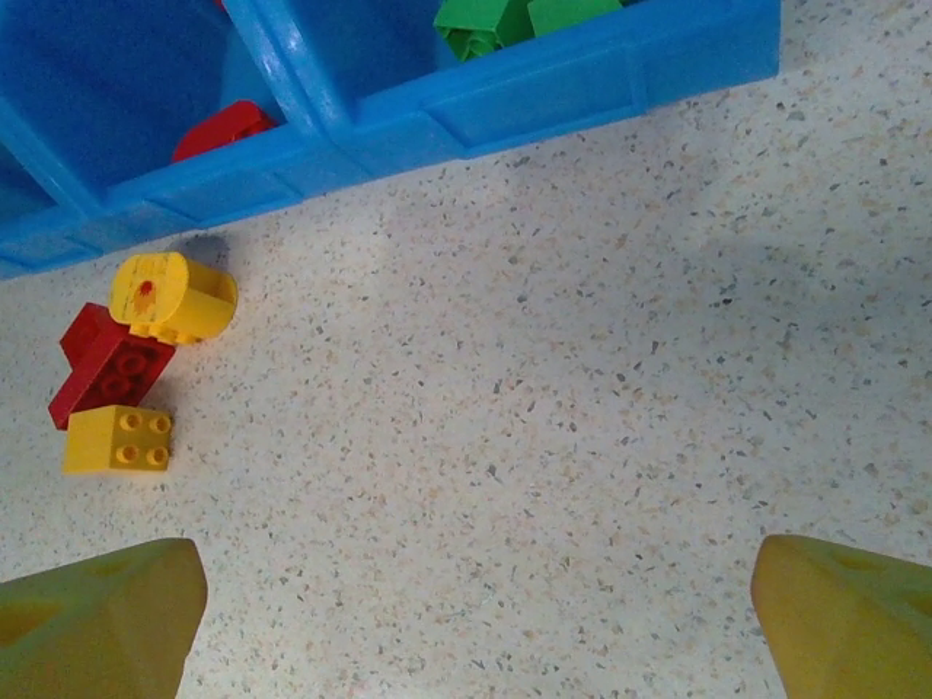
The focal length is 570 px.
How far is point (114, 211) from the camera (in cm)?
27.5
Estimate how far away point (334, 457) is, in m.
0.251
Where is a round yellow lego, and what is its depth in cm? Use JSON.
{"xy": [172, 296], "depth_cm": 27.9}
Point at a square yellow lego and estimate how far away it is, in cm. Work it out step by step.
Pixel: (117, 437)
Edges: (117, 405), (118, 472)
Apparent size = √((118 - 117)² + (472 - 405)²) = 67 px
Physical size ≈ 3.3 cm
Depth = focal length × physical size / apparent size = 570 × 3.3 / 67 = 28.1 cm
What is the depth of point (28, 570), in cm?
33.3
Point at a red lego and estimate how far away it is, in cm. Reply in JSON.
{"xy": [109, 364], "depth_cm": 29.9}
